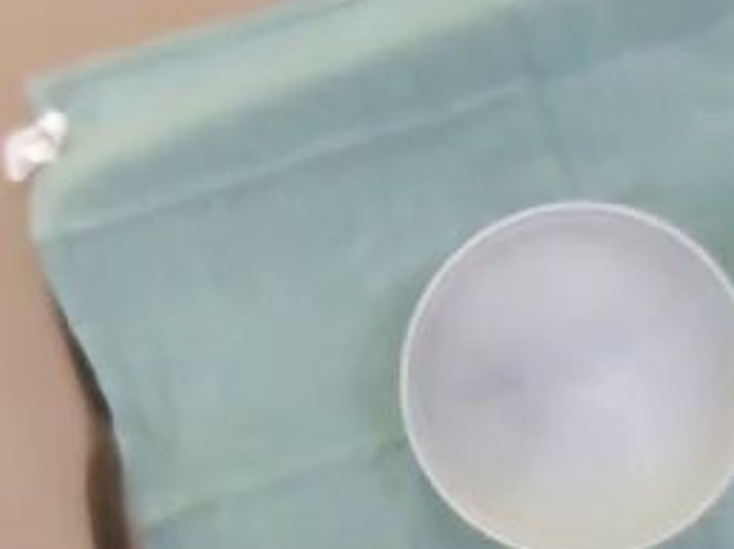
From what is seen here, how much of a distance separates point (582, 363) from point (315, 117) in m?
0.129

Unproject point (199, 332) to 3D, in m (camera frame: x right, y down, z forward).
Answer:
(-0.060, 0.021, 0.367)

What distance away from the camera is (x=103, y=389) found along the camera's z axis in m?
0.367

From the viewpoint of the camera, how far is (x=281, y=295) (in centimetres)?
36.6

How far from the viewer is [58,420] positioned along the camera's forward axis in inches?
14.61

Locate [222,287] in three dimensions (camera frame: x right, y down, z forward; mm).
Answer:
(-52, 4, 367)

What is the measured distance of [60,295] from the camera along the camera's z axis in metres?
0.370

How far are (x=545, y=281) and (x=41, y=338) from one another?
187 millimetres

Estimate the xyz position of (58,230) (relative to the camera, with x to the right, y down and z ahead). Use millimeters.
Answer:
(-115, -16, 372)

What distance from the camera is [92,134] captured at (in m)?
0.377

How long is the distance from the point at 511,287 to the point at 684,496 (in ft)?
0.311

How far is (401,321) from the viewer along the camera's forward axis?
1.191 feet

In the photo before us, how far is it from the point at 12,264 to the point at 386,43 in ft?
0.535

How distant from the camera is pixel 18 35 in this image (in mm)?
388

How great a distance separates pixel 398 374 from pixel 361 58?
0.115m

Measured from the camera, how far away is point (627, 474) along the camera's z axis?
1.127 feet

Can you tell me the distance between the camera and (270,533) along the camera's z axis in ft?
1.181

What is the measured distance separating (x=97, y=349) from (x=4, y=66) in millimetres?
120
